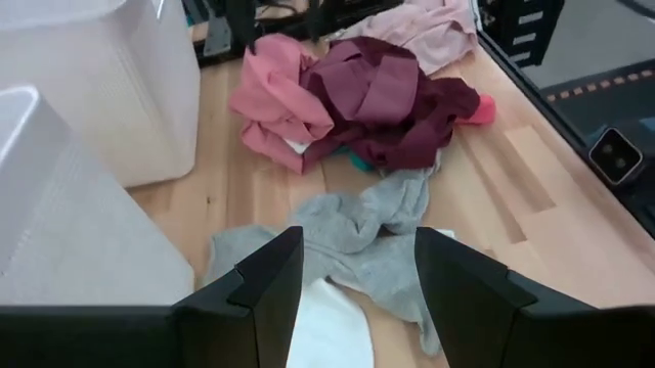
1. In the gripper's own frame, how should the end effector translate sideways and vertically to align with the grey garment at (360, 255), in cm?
right: 1.6, down: 10.4
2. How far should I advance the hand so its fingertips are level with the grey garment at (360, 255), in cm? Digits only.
16.3
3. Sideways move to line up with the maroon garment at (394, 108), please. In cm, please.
right: 6.0
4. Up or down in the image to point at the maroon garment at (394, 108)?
up
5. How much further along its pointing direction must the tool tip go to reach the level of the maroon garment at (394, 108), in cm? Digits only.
28.1
